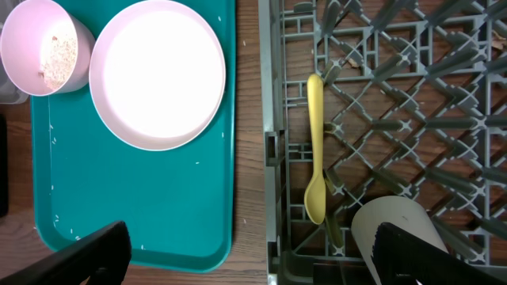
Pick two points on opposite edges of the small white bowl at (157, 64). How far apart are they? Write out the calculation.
Physical size ~ 17.9 cm
Opposite edges: (89, 75), (225, 75)
Size in pixels = 225 - 89 = 136 px
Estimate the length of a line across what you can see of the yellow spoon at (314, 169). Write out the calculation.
Physical size ~ 15.1 cm
Opposite edges: (314, 74), (314, 222)
Size in pixels = 222 - 74 = 148 px
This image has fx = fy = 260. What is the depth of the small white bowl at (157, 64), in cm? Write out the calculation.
Depth = focal length * physical size / size in pixels = 260 * 17.9 / 136 = 34.2 cm
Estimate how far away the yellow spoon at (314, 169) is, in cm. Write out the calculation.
Depth = focal length * physical size / size in pixels = 260 * 15.1 / 148 = 26.5 cm
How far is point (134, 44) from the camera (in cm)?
33.9
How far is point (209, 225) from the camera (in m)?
0.338
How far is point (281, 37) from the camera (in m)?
0.287
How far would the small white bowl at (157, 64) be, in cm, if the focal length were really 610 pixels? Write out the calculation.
Depth = focal length * physical size / size in pixels = 610 * 17.9 / 136 = 80.3 cm
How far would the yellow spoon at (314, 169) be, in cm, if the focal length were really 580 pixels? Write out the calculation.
Depth = focal length * physical size / size in pixels = 580 * 15.1 / 148 = 59.2 cm
